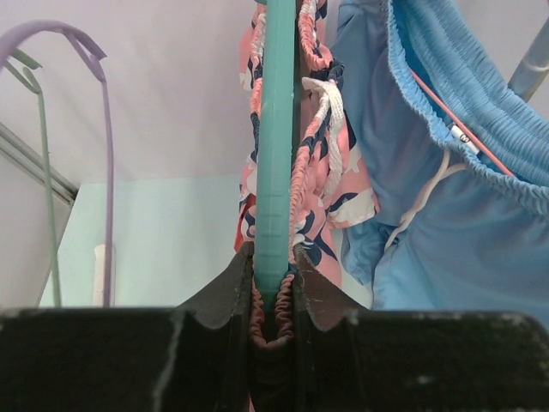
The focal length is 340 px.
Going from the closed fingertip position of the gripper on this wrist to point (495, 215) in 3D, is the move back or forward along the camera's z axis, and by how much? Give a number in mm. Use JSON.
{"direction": "forward", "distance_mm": 136}

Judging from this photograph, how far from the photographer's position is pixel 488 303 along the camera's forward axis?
1.198 feet

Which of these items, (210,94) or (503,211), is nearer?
(503,211)

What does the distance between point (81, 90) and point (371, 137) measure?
437 mm

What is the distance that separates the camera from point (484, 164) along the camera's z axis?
0.889ft

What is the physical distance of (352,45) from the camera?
0.381 metres

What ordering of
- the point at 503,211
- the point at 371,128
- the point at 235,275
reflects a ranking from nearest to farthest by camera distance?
the point at 235,275 < the point at 503,211 < the point at 371,128

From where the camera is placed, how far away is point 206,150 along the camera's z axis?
25.30 inches

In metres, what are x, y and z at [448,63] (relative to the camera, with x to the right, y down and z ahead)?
(0.152, -0.129, 0.296)

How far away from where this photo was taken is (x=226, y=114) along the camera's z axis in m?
0.560

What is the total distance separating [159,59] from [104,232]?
37.4cm

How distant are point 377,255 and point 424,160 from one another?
0.268m

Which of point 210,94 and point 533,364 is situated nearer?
point 533,364

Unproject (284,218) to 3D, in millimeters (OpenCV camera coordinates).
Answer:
(2, 3, 109)

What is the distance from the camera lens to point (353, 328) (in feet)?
0.119

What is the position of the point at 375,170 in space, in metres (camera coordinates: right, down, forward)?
(0.134, -0.052, 0.457)

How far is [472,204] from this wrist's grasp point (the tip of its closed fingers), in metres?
0.240

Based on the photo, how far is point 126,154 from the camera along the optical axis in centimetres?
64.8

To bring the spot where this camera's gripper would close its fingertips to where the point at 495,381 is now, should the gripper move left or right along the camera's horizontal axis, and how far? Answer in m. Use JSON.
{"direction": "right", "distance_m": 0.022}

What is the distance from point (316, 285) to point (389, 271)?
44.2 cm

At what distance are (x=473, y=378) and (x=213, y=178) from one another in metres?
0.700

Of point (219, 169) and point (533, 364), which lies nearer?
point (533, 364)

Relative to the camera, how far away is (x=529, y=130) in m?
0.253

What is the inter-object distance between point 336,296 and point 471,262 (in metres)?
0.328

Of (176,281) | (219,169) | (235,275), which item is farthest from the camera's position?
(219,169)

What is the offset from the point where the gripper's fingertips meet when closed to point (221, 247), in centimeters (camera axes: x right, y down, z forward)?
(-10.2, 5.5, 47.8)

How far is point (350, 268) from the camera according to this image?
572 mm
